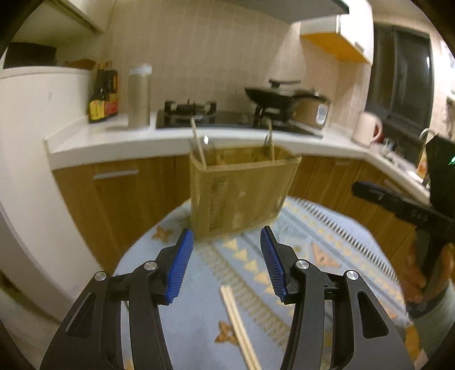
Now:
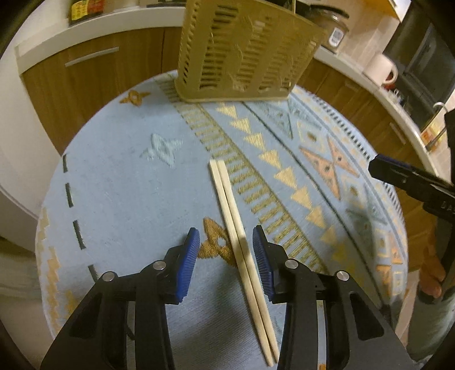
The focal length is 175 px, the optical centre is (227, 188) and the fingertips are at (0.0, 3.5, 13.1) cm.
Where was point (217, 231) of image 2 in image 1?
[226, 328]
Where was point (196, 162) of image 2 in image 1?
[211, 288]
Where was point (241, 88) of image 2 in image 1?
[239, 225]
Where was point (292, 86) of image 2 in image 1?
[282, 203]
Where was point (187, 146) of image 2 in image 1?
[204, 277]
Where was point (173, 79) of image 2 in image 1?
[189, 216]
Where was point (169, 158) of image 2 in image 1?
[193, 285]
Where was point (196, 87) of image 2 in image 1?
[207, 231]
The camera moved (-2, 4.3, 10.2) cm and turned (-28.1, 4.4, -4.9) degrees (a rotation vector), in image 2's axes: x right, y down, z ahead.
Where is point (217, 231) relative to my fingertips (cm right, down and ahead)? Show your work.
Same point in image 1: (226, 328)
Lens distortion: too large to triangulate
Depth by eye ≈ 12.9 cm
Right of the camera = (x − centre x) × depth / focal length = (217 − 227) × 12.9 / 175 = -0.7 cm
Down from the camera = (y − centre y) × depth / focal length = (231 − 188) × 12.9 / 175 = 3.2 cm
From the fingertips = (right, down, depth) − fingertips = (-0.7, 3.2, 12.9) − (0.0, 3.5, 13.1) = (-0.7, -0.3, -0.2) cm
Would closing now pinch that exact spot? yes
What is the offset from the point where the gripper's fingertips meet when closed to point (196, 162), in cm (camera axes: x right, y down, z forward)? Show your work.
Same point in image 1: (211, 288)
Lens distortion: too large to triangulate
Depth by eye ≈ 15.4 cm
Right of the camera = (x − centre x) × depth / focal length = (196 − 227) × 15.4 / 175 = -2.7 cm
Down from the camera = (y − centre y) × depth / focal length = (162 − 188) × 15.4 / 175 = -2.3 cm
From the fingertips = (right, down, depth) − fingertips = (-2.7, -2.3, 15.4) − (0.0, 3.5, 13.1) = (-2.7, -5.8, 2.3) cm
Would closing now pinch that exact spot? no
